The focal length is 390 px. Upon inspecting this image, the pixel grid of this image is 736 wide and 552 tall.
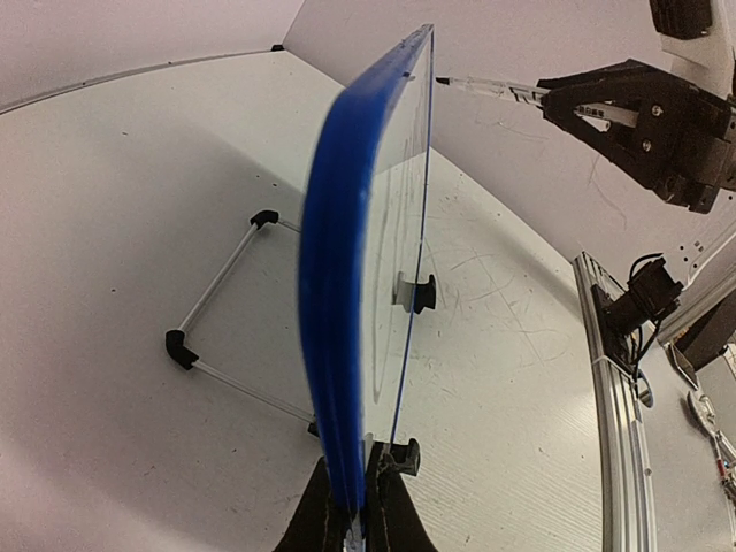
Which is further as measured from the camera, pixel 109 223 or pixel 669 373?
pixel 669 373

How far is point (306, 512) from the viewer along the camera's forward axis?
6.5cm

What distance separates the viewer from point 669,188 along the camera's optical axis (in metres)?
0.17

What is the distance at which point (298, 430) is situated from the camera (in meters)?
0.22

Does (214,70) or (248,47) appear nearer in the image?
(214,70)

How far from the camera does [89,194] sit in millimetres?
249

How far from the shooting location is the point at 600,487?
31.7cm

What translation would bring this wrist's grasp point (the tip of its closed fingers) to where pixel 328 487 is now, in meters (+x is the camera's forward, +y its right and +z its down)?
(-0.020, -0.007, -0.006)

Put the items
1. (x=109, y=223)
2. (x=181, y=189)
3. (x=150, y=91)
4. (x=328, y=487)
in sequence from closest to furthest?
1. (x=328, y=487)
2. (x=109, y=223)
3. (x=181, y=189)
4. (x=150, y=91)

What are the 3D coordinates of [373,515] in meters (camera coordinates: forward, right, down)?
(0.067, 0.003, 0.049)

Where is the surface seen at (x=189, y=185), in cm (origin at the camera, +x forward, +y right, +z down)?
(31.3, -14.6, -7.2)

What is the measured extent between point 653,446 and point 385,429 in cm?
47.8

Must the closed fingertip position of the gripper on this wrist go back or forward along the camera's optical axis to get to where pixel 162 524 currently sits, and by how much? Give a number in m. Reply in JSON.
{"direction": "forward", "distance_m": 0.054}

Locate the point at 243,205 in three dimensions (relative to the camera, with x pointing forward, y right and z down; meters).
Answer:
(0.332, -0.101, -0.056)

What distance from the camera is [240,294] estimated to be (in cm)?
26.9

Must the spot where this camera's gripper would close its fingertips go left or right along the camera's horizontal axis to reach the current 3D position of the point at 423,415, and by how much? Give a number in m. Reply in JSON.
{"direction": "right", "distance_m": 0.049}

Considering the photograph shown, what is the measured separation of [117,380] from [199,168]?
0.22 meters

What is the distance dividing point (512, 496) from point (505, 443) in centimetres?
4.9

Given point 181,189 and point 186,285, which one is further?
point 181,189

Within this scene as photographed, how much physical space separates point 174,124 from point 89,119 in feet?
0.30

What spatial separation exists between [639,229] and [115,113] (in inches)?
34.06

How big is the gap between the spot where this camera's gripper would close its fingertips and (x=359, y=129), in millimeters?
85

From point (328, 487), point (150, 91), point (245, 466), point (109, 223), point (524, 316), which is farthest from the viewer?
point (524, 316)

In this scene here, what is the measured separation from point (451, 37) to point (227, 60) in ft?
1.27

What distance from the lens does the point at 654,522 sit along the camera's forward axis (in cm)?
30.0

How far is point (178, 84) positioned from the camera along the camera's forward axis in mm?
412

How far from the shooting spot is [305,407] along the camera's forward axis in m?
0.24
